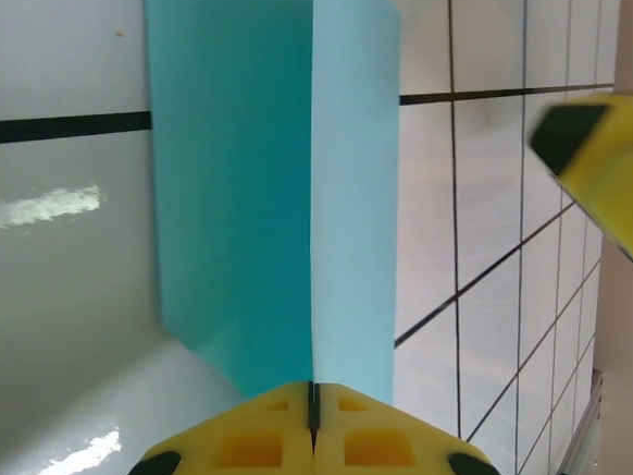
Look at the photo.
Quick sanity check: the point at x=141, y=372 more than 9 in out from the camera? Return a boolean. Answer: False
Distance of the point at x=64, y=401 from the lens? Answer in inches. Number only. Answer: 3.5
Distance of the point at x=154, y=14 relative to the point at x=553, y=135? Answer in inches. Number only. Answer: 5.5
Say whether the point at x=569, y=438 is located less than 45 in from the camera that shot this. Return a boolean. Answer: True
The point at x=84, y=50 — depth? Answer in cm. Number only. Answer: 8.5
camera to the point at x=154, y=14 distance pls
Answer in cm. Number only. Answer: 9.3
